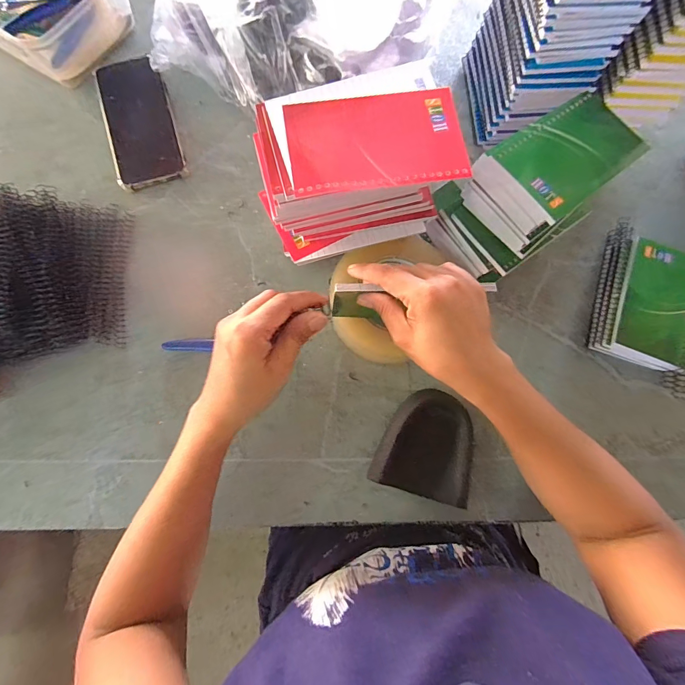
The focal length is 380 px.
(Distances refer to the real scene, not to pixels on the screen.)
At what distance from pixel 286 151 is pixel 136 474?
0.350 meters

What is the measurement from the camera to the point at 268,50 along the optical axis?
43.3 centimetres

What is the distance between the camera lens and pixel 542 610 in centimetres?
25.7

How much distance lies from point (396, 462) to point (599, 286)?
1.035ft

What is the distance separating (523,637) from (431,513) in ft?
0.539

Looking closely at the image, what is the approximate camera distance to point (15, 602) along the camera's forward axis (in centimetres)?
128.1

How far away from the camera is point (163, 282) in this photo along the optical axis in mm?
430

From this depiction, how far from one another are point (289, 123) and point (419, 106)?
0.330 feet

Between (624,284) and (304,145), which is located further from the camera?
(624,284)

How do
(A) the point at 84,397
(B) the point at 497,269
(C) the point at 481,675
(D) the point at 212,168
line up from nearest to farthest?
(C) the point at 481,675 → (B) the point at 497,269 → (A) the point at 84,397 → (D) the point at 212,168

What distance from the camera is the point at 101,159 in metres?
0.468

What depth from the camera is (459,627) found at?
0.246 metres

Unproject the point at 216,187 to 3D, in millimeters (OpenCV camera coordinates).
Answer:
(-153, -189, 462)

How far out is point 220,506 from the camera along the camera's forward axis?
400 mm

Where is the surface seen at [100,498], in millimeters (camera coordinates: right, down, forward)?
(-251, 162, 396)

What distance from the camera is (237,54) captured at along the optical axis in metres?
0.444

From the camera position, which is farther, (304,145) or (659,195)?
(659,195)

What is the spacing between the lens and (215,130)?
1.572 ft

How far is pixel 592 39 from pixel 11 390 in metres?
0.684

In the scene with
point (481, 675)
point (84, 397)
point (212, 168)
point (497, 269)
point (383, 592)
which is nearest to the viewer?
point (481, 675)

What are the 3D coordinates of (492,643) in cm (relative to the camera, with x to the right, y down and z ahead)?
(9.4, 18.8, 23.8)

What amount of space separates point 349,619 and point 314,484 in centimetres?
15.5

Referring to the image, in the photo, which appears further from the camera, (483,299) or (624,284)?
(624,284)
